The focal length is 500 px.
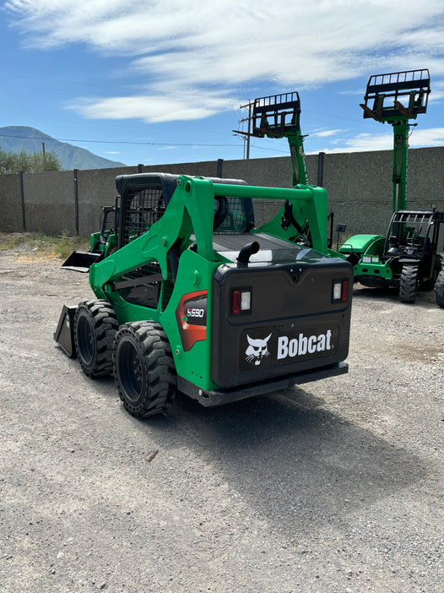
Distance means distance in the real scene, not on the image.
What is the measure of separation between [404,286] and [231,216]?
6.14 metres

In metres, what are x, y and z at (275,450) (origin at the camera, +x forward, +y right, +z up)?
(3.90, 0.42, -1.20)

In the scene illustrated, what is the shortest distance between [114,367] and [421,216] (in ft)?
30.0

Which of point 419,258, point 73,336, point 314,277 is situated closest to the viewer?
point 314,277

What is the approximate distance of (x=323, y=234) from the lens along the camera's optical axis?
15.4 ft

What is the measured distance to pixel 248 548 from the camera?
2788 millimetres

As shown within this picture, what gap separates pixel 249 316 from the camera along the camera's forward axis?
3.72 m

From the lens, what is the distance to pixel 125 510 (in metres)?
3.11

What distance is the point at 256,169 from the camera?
17.4m

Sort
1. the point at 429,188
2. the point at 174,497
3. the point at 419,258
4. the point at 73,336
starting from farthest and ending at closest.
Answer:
the point at 429,188
the point at 419,258
the point at 73,336
the point at 174,497

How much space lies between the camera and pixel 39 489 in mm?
3334

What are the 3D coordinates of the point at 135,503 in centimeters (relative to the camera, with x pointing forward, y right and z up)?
(319, -55, -131)

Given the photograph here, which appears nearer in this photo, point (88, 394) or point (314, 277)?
point (314, 277)

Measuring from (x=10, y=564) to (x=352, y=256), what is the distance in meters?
9.70

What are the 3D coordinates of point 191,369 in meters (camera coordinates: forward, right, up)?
(3.94, -0.24, -0.57)

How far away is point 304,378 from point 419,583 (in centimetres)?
180

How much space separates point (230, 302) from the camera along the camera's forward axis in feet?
11.8

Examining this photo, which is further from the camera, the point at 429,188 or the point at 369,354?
the point at 429,188

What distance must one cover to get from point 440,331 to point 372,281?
125 inches

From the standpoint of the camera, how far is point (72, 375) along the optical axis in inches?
217

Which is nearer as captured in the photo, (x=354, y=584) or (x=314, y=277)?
(x=354, y=584)

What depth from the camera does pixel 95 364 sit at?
5188 millimetres

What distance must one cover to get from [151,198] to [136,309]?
1135 millimetres
